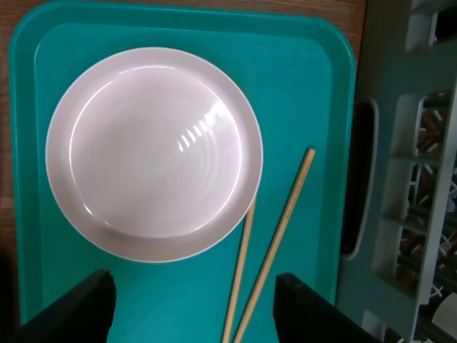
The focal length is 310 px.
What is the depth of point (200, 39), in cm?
28.3
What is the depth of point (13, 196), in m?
0.28
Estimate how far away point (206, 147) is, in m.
0.29
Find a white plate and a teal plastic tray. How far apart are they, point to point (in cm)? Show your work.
White plate: at (154, 150), depth: about 28.5 cm
Teal plastic tray: at (283, 54), depth: about 29.2 cm
Offset across the image: about 15.0 cm
Depth offset = 29.2 - 28.5 = 0.7 cm
Straight-line distance = sqrt(offset across the image^2 + depth offset^2) = sqrt(15.0^2 + 0.7^2) = 15.0 cm
